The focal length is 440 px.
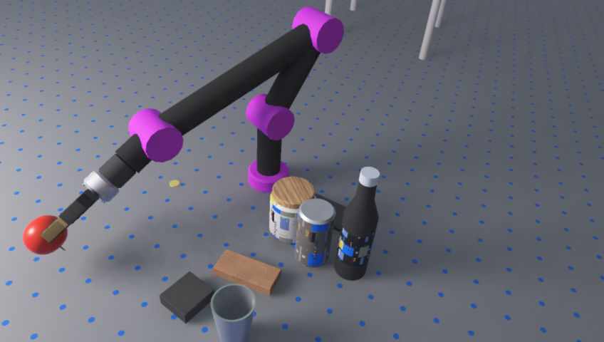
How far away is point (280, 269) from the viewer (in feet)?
2.629

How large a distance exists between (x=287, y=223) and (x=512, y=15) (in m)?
1.846

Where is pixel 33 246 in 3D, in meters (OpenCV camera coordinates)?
(-0.430, 0.121, 0.710)

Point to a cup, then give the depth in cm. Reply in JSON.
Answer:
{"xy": [233, 308], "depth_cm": 70.7}

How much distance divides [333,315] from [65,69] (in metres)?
1.152

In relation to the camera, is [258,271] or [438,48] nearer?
[258,271]

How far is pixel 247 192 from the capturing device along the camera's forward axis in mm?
988

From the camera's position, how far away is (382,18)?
6.422 feet

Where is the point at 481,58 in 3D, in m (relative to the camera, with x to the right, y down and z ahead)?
(0.677, -0.424, 1.677)

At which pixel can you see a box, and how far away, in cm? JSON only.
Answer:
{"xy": [247, 272], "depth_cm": 79.1}

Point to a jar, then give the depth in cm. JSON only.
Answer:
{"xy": [288, 206], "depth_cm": 81.8}

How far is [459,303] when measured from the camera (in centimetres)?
79.5

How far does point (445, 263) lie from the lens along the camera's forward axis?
867mm

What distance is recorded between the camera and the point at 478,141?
4.007ft

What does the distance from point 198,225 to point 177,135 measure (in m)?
0.209

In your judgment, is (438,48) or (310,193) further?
(438,48)

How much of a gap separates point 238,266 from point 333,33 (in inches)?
18.65

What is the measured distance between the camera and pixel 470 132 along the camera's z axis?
125.6cm

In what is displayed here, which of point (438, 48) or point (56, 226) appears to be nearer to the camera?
point (56, 226)

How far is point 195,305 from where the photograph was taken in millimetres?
727
